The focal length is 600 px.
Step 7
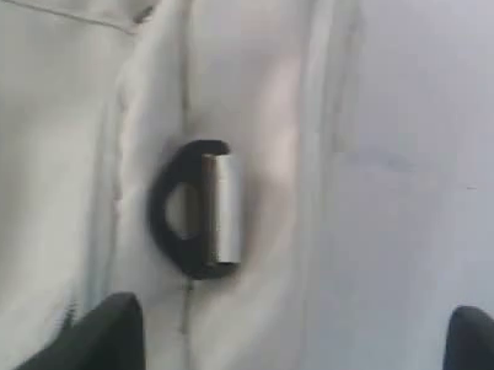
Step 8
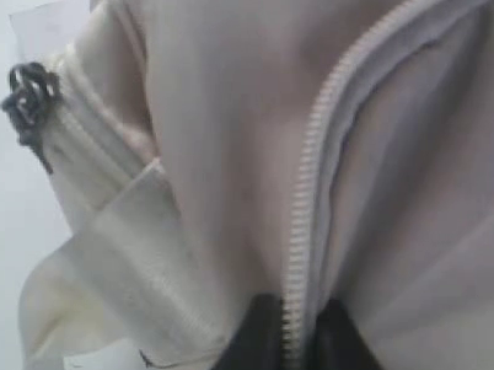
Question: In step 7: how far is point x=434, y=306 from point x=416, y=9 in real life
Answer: 203 mm

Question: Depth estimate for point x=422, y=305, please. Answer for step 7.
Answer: 365 mm

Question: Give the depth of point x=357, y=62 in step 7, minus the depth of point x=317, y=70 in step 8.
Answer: 288 mm

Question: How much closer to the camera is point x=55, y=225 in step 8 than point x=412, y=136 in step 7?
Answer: 123 mm

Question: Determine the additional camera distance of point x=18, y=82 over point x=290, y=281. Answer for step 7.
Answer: 86 mm

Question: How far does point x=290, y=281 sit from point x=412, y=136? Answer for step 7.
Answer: 207 mm

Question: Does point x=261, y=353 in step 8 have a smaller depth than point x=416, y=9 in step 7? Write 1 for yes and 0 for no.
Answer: 1

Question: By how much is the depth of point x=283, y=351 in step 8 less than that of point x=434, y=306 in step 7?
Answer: 269 mm

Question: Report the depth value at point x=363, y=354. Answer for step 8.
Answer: 93 mm

